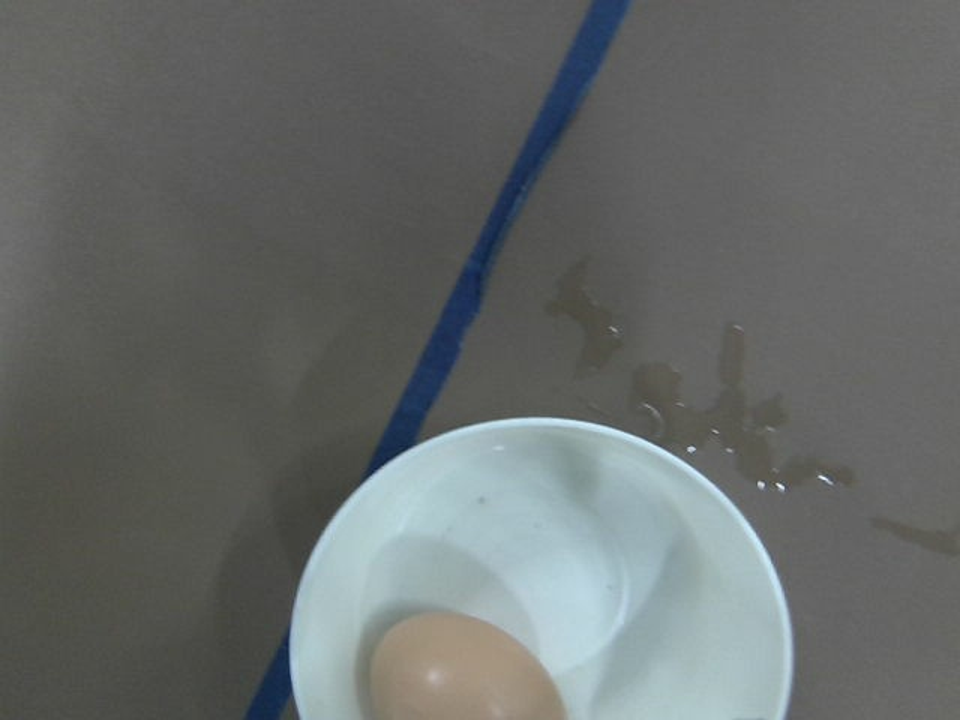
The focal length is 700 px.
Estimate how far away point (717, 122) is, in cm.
19.8
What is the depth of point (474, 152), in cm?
20.1
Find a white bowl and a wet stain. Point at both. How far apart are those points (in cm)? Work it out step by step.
White bowl: pixel (567, 533), depth: about 21.1 cm
Wet stain: pixel (575, 303), depth: about 20.5 cm
Offset in the image plane: about 6.9 cm
Depth offset = 21.1 - 20.5 = 0.6 cm
Total distance = sqrt(offset in the image plane^2 + depth offset^2) = sqrt(6.9^2 + 0.6^2) = 6.9 cm
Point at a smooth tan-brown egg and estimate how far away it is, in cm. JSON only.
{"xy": [471, 675], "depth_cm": 19.2}
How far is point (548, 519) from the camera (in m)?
0.210
